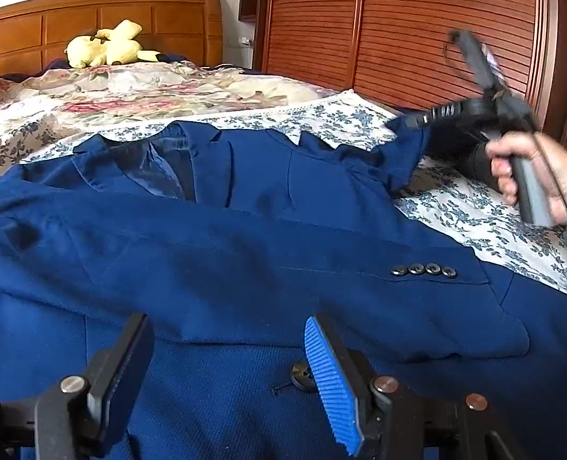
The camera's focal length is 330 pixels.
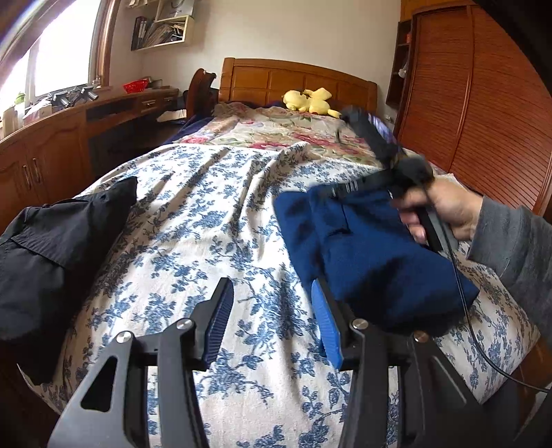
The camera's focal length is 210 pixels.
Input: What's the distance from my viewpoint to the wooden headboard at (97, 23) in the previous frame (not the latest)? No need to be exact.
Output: I'd say 1258 millimetres.
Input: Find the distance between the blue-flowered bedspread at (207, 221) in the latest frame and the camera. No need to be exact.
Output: The blue-flowered bedspread at (207, 221) in the latest frame sits about 335 millimetres away.
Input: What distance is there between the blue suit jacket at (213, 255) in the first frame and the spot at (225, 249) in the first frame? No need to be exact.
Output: About 15 millimetres.
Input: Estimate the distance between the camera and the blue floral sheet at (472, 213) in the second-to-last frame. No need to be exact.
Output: The camera is 417 millimetres from the blue floral sheet at (472, 213) in the second-to-last frame.
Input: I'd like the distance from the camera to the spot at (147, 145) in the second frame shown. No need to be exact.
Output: 947 millimetres.
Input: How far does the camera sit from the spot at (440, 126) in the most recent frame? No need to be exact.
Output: I'd say 964 millimetres.
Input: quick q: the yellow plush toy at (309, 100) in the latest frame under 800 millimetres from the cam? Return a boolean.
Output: False
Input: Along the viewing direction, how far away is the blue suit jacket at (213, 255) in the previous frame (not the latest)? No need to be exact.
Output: Depth: 234 millimetres.
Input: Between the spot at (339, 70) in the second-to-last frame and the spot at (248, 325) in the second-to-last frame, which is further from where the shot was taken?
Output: The spot at (339, 70) in the second-to-last frame sits farther back.
